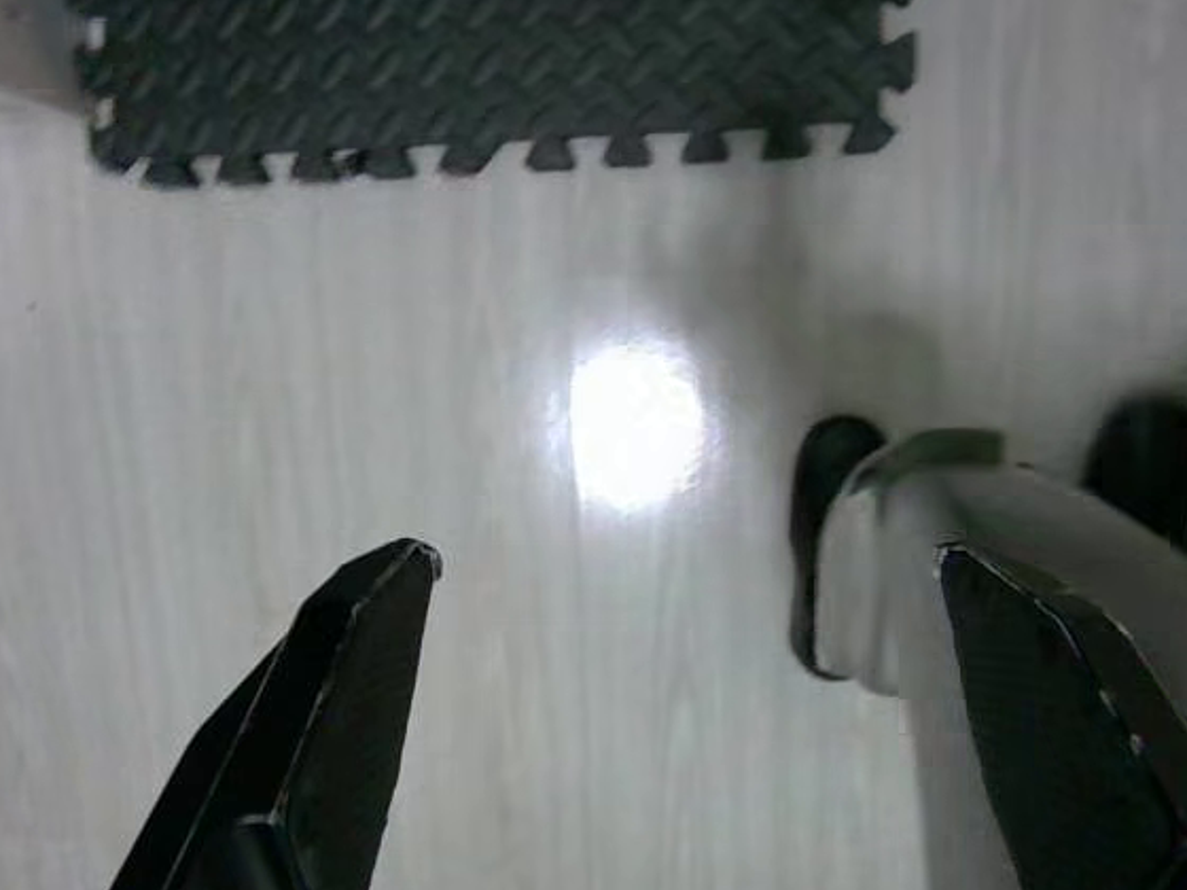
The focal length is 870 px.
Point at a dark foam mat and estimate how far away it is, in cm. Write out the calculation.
Pixel: (477, 47)
Opposite edges: (77, 69), (914, 69)
Size in pixels = 914 − 77 = 837 px
Real size ≈ 58.9 cm
Distance = focal length × real size ÷ size in pixels = 870 × 58.9 ÷ 837 = 61.2 cm
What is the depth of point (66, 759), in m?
0.770
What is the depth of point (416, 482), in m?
0.680
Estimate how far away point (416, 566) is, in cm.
10.5
